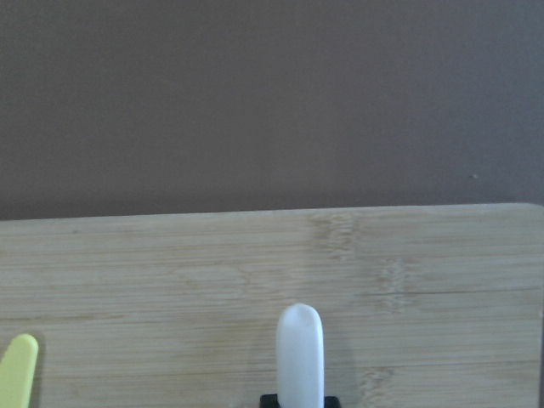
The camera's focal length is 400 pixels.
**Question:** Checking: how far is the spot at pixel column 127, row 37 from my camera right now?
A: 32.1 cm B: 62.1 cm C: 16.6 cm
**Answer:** C

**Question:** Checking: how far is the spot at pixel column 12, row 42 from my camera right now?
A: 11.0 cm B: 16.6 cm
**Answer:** B

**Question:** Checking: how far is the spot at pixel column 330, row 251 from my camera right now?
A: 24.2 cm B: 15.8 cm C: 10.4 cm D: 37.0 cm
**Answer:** B

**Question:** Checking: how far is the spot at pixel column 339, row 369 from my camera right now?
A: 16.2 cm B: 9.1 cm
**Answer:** A

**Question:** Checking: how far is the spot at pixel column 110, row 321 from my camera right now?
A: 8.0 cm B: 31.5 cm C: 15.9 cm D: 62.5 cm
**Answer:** C

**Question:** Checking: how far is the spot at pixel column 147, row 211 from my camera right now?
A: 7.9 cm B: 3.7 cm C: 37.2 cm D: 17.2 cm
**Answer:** D

